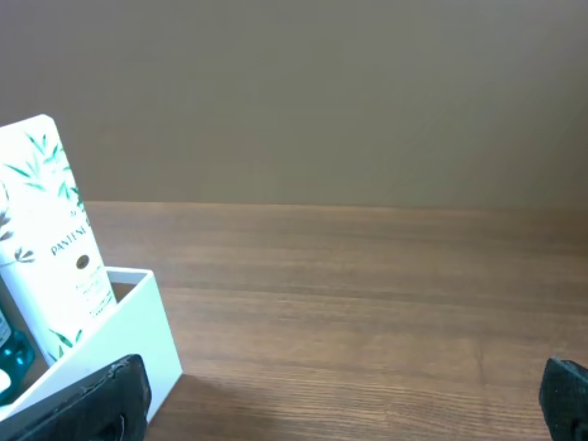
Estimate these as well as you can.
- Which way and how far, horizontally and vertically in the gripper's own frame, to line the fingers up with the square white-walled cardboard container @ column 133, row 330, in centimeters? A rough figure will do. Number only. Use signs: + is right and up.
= [-15, -11]
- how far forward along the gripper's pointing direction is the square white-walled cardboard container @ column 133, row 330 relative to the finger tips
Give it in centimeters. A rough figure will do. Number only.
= 15
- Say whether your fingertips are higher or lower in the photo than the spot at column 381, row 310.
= Lower
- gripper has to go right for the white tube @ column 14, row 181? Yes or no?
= No
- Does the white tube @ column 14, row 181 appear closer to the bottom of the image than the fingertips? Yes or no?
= No
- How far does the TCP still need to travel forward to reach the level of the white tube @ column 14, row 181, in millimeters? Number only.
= 133
